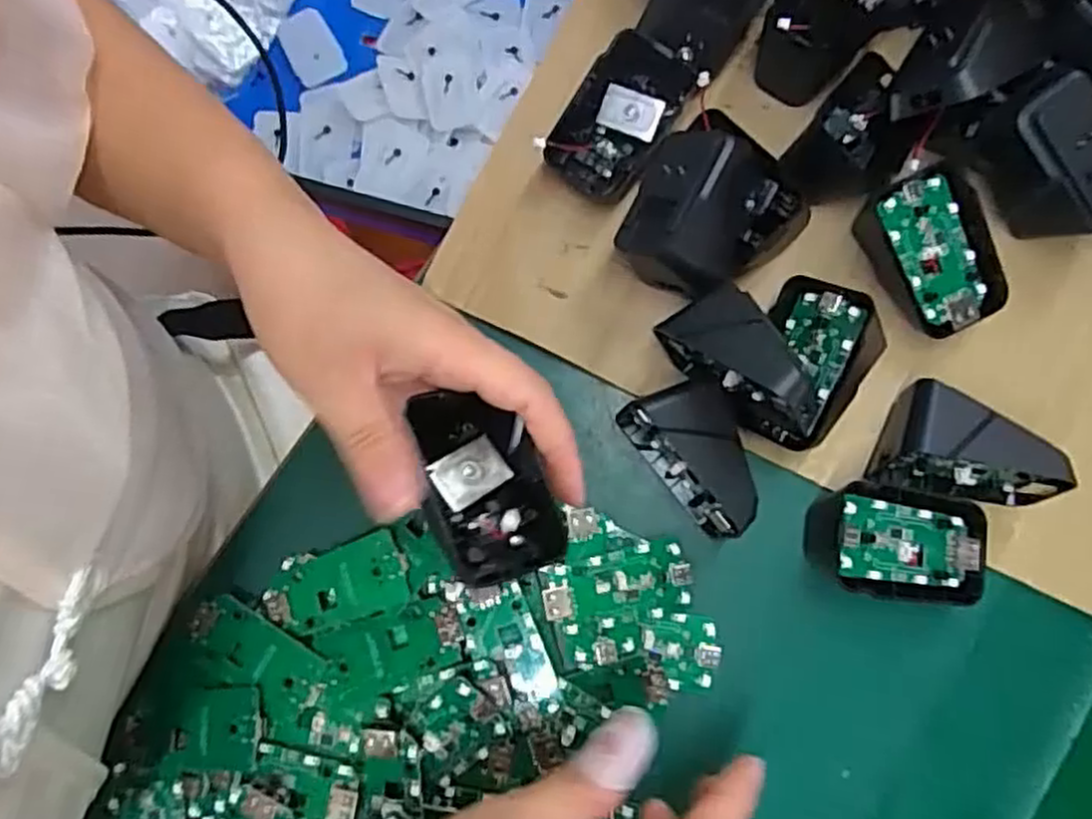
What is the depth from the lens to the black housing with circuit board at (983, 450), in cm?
31.4
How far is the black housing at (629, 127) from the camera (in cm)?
34.7
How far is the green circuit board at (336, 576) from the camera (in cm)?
32.9
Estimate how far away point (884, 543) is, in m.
0.30
